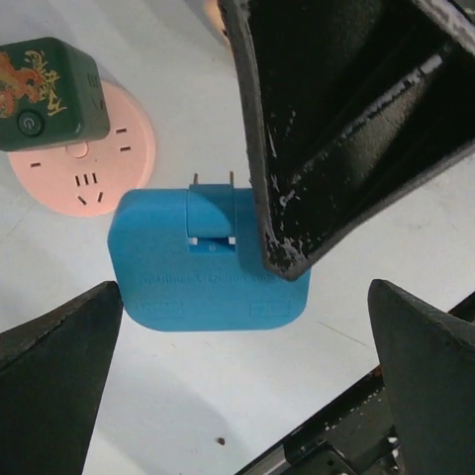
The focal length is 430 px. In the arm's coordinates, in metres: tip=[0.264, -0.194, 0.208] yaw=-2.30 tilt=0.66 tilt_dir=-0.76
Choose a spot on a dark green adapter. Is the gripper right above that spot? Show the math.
Dark green adapter: at (37, 84)
Going straight down, the gripper lands at: (244, 288)
Error right in the image: about -0.113 m
Error up in the image: about 0.083 m
Image right, in the arm's axes = (cos(yaw), sin(yaw)) = (cos(-2.30), sin(-2.30)) = (-0.666, -0.746)
Image up, in the arm's axes = (-sin(yaw), cos(yaw)) = (0.746, -0.666)
Move = error right * image right + error up * image up = -0.113 * (-0.666, -0.746) + 0.083 * (0.746, -0.666) = (0.137, 0.029) m
Goal = tip + move = (0.264, -0.194) + (0.137, 0.029) = (0.401, -0.165) m
Distance to move = sqrt(0.137^2 + 0.029^2) = 0.140 m
Lined up (within 0.02 m)? 0.140 >= 0.02, so no
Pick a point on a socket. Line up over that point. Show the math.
Socket: at (77, 177)
Going straight down, the gripper lands at: (244, 288)
Error right in the image: about -0.117 m
Error up in the image: about 0.026 m
Image right, in the arm's axes = (cos(yaw), sin(yaw)) = (cos(-2.30), sin(-2.30)) = (-0.666, -0.746)
Image up, in the arm's axes = (-sin(yaw), cos(yaw)) = (0.746, -0.666)
Move = error right * image right + error up * image up = -0.117 * (-0.666, -0.746) + 0.026 * (0.746, -0.666) = (0.097, 0.070) m
Goal = tip + move = (0.264, -0.194) + (0.097, 0.070) = (0.361, -0.124) m
Distance to move = sqrt(0.097^2 + 0.070^2) = 0.120 m
Lined up to begin with (within 0.02 m)? 0.120 >= 0.02, so no
